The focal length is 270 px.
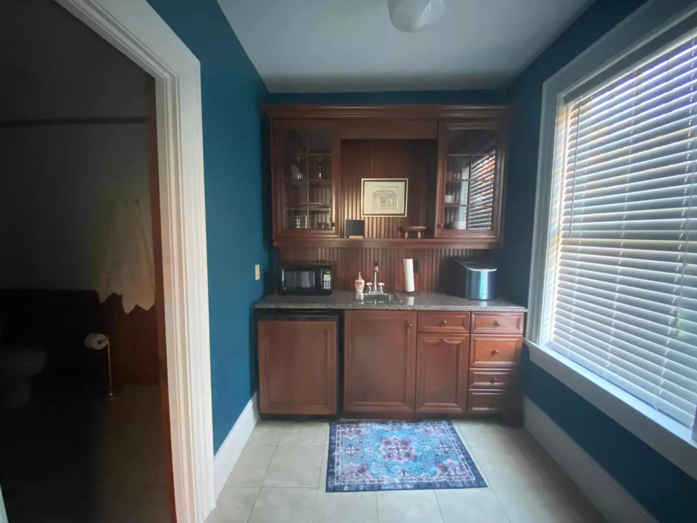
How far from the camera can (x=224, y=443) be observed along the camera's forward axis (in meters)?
1.58

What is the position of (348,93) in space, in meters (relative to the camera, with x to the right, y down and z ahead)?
(0.00, -1.50, 2.43)

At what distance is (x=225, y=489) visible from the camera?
1.51 m

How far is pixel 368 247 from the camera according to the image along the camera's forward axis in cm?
237

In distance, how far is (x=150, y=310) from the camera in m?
2.22

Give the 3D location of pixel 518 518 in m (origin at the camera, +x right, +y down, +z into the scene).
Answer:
(0.85, 1.28, 1.36)

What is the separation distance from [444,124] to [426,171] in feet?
1.43

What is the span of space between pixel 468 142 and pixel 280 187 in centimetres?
157

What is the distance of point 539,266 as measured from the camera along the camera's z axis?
1893 millimetres

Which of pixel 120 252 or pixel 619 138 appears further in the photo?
pixel 120 252

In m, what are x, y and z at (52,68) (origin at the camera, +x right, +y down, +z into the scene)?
(-1.76, -1.15, 1.62)

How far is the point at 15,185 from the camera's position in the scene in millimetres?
2221

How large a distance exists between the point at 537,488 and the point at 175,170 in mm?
2453

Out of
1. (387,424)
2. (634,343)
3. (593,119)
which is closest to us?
(634,343)

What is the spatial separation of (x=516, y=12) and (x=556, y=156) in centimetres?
87

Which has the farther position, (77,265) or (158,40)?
(77,265)

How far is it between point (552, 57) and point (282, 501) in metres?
3.14

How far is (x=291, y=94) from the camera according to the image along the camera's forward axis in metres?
2.44

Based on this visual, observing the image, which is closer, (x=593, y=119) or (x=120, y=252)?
(x=593, y=119)

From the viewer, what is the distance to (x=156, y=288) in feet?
3.85

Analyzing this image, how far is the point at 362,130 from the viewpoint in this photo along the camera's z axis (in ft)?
7.20

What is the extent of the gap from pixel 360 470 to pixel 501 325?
1.36 metres

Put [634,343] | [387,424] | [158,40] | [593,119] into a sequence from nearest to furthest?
[158,40] < [634,343] < [593,119] < [387,424]
